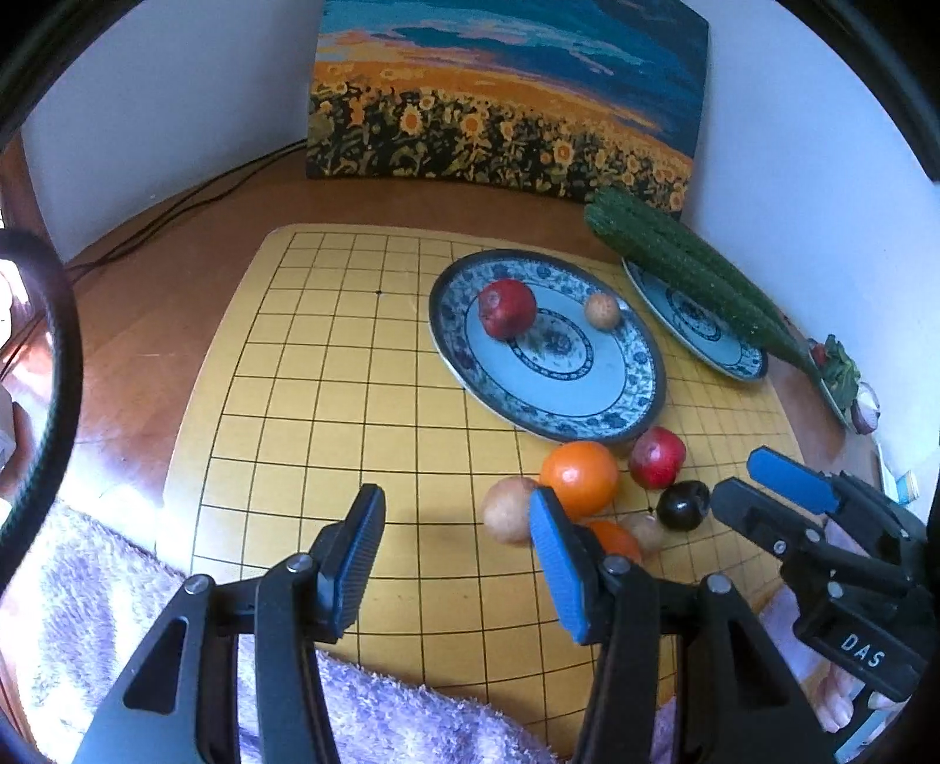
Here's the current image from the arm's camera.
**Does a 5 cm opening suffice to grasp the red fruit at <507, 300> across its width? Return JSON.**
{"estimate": true}

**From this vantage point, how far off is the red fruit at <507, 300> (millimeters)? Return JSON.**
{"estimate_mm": 178}

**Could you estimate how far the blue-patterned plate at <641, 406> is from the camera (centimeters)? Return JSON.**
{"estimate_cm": 18.4}

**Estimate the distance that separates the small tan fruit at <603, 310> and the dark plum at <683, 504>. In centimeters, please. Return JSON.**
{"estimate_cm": 12.7}

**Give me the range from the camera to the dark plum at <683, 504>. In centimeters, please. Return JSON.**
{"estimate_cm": 13.8}

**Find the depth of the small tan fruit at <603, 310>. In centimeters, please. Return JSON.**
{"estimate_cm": 20.8}

